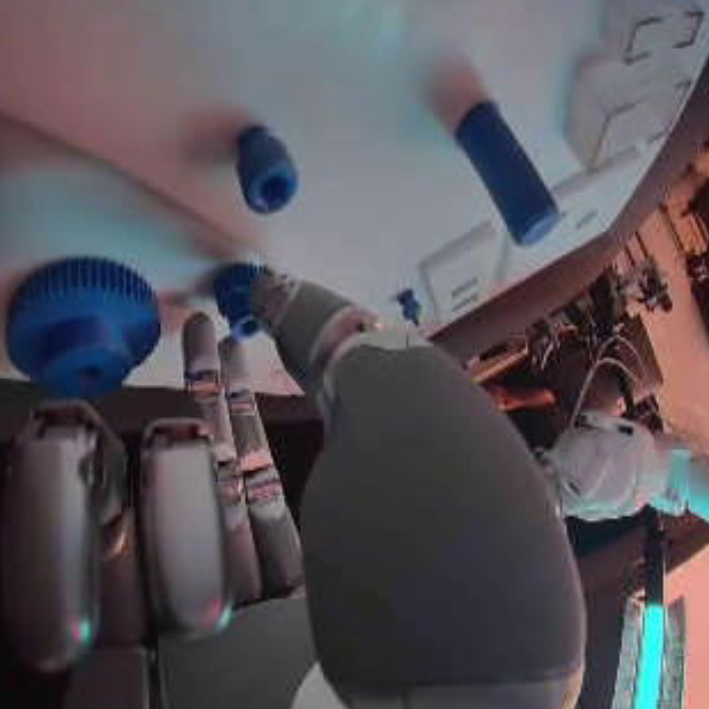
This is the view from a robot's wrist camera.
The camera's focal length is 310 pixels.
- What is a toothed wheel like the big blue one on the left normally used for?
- Transmitting rotation between machine parts
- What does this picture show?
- A robotic hand is working among blue mechanical parts on a light-coloured surface.
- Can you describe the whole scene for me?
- A grey robotic hand is reaching over a pale work surface with several blue parts on it, including a large toothed gear and a cylindrical rod. One of the parts is at the tip of the hand's thumb. Cluttered equipment and a glowing cyan light are visible off to the right, under reddish lighting.
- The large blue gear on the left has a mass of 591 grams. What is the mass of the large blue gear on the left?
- 591 grams
- Is the blue gear @ column 79, row 320 nearer to the point the photo was taken from than pixel column 427, row 287? (yes/no)
- yes
- Next, the distance between pixel column 519, row 118 and the blue gear @ column 79, row 320.
- 6.8in
